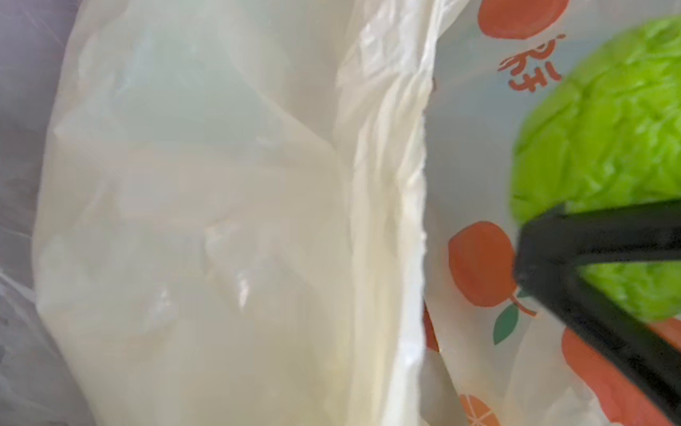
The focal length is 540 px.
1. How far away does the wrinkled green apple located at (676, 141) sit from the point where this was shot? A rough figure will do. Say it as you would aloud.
Eleven centimetres
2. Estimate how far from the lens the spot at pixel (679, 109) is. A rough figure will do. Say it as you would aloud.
Twelve centimetres
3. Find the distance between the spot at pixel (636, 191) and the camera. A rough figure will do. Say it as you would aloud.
Eleven centimetres
